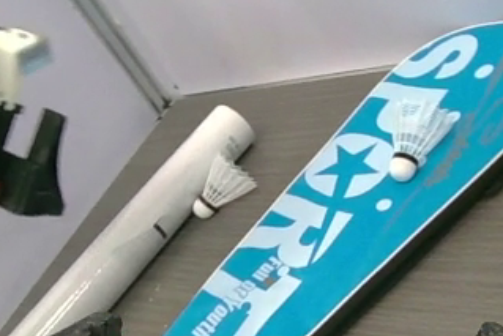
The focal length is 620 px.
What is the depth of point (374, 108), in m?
0.721
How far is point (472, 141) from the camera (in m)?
0.604
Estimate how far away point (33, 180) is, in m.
0.554
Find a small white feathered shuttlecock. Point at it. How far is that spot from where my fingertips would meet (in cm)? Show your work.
Where the fingertips would meet: pixel (292, 333), depth ≈ 14.9 cm
Small white feathered shuttlecock: pixel (229, 180), depth ≈ 74.2 cm
Forward = object depth - fingertip depth = 74.2 - 14.9 = 59.3 cm
Right of the fingertips ≈ -8.6 cm
Down from the fingertips ≈ -11.1 cm
Straight-line distance = sqrt(forward^2 + right^2 + down^2) = sqrt(59.3^2 + (-8.6)^2 + (-11.1)^2) = 60.9 cm
